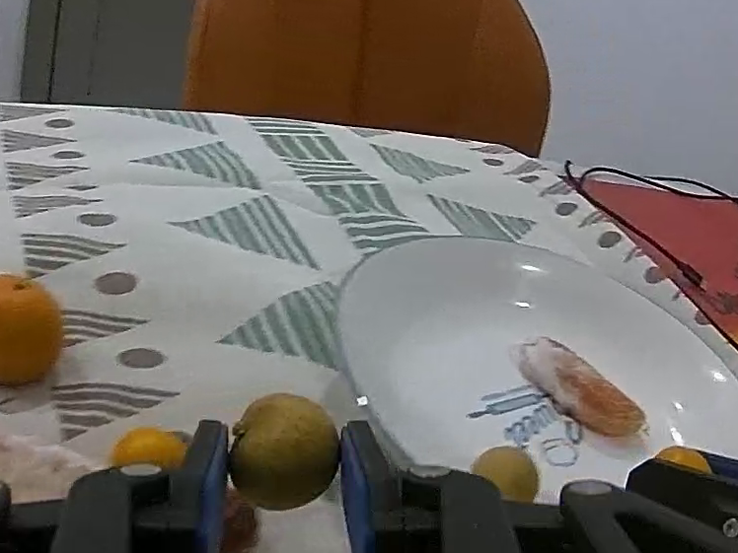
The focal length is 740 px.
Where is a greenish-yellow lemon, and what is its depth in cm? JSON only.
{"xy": [284, 450], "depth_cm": 13.5}
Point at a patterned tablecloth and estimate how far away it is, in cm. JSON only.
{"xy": [196, 198], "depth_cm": 40.9}
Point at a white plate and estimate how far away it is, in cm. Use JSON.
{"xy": [454, 297], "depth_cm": 34.7}
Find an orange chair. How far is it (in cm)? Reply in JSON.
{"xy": [364, 21], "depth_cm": 82.5}
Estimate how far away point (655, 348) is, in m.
0.339
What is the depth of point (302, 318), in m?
0.332
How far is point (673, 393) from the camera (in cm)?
32.1
